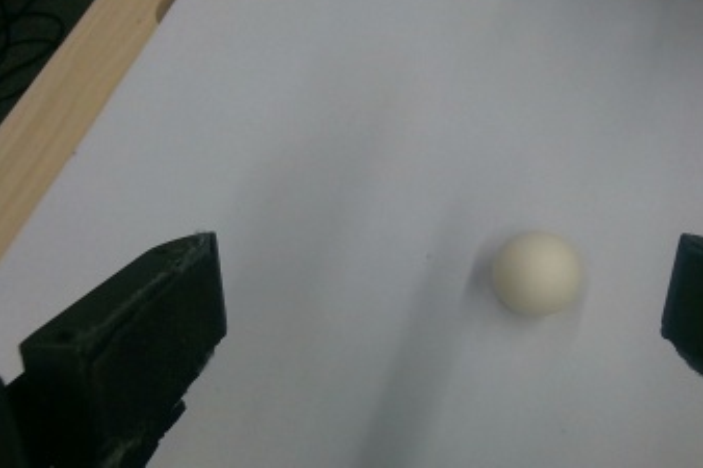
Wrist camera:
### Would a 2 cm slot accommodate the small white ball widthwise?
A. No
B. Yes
A

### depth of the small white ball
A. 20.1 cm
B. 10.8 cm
A

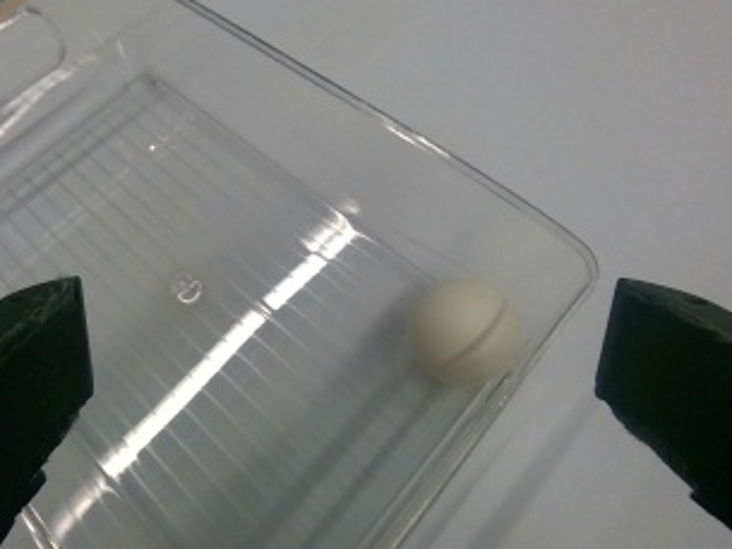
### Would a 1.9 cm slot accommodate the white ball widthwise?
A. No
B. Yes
A

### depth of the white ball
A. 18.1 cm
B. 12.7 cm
A

